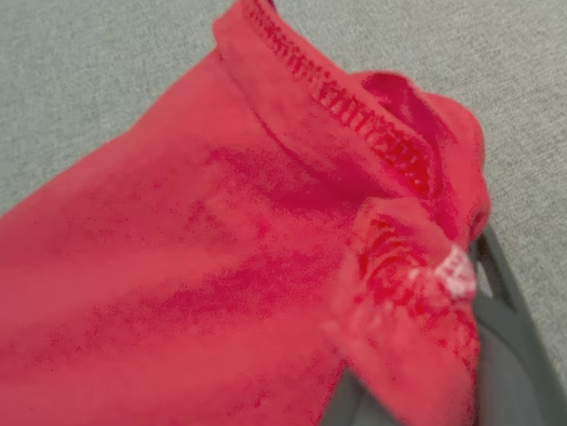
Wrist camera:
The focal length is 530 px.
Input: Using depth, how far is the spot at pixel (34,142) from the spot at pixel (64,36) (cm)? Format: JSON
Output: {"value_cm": 7.5}
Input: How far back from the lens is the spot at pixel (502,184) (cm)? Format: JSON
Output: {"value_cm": 16.0}
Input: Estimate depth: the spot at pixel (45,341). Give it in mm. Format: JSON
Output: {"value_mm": 163}
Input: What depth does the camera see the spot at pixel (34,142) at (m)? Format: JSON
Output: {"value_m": 0.230}
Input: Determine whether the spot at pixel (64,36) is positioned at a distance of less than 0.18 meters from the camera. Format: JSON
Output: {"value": false}
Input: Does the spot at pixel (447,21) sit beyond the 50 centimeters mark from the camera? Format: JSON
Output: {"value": false}
